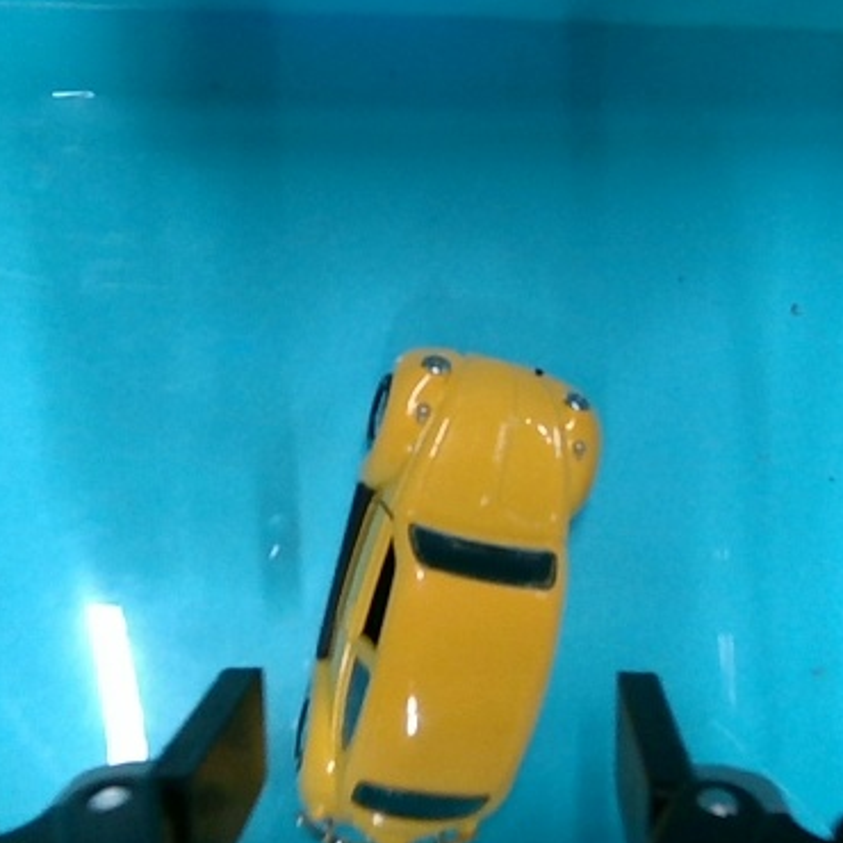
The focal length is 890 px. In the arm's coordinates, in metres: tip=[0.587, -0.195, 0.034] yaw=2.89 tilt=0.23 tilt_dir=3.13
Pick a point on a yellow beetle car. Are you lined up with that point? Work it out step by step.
Yellow beetle car: pixel (456, 598)
Where the gripper would land: (444, 708)
Error right in the picture: about 0.003 m
Error up in the picture: about 0.021 m
Picture right, in the arm's axes = (cos(yaw), sin(yaw)) = (cos(2.89), sin(2.89)) = (-0.969, 0.249)
Picture up, in the arm's axes = (-sin(yaw), cos(yaw)) = (-0.249, -0.969)
Move = error right * picture right + error up * picture up = 0.003 * (-0.969, 0.249) + 0.021 * (-0.249, -0.969) = (-0.008, -0.020) m
Target = tip + move = (0.587, -0.195) + (-0.008, -0.020) = (0.579, -0.215) m
Distance to move = sqrt((-0.008)^2 + (-0.020)^2) = 0.022 m
Lined up (within 0.02 m)? 0.022 >= 0.02, so no
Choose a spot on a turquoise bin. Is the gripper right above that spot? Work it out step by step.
Turquoise bin: pixel (1, 415)
Where the gripper would land: (444, 708)
Error right in the picture: about -0.085 m
Error up in the picture: about 0.055 m
Picture right, in the arm's axes = (cos(yaw), sin(yaw)) = (cos(2.89), sin(2.89)) = (-0.969, 0.249)
Picture up, in the arm's axes = (-sin(yaw), cos(yaw)) = (-0.249, -0.969)
Move = error right * picture right + error up * picture up = -0.085 * (-0.969, 0.249) + 0.055 * (-0.249, -0.969) = (0.069, -0.074) m
Target = tip + move = (0.587, -0.195) + (0.069, -0.074) = (0.656, -0.269) m
Distance to move = sqrt(0.069^2 + (-0.074)^2) = 0.101 m
Lined up (within 0.02 m)? 0.101 >= 0.02, so no
